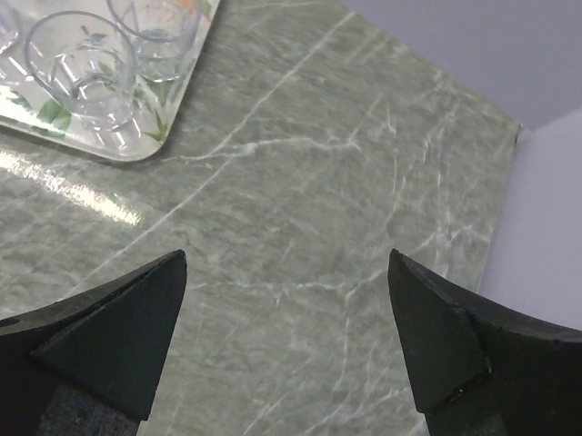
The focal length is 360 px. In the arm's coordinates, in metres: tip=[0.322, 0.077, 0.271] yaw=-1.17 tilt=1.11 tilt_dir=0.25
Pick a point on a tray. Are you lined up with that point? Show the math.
Tray: at (29, 111)
Going straight down, the gripper lands at: (226, 281)
Gap right in the picture ≈ -0.209 m
Gap up in the picture ≈ 0.168 m
Picture right, in the arm's axes = (cos(yaw), sin(yaw)) = (cos(-1.17), sin(-1.17)) = (0.390, -0.921)
Picture up, in the arm's axes = (-sin(yaw), cos(yaw)) = (0.921, 0.390)
Move = gap right × picture right + gap up × picture up = -0.209 × (0.390, -0.921) + 0.168 × (0.921, 0.390) = (0.073, 0.258) m
Target = tip + move = (0.322, 0.077) + (0.073, 0.258) = (0.395, 0.335) m
Distance to move = √(0.073² + 0.258²) = 0.268 m
Lined up (within 0.02 m)? 0.268 ≥ 0.02, so no
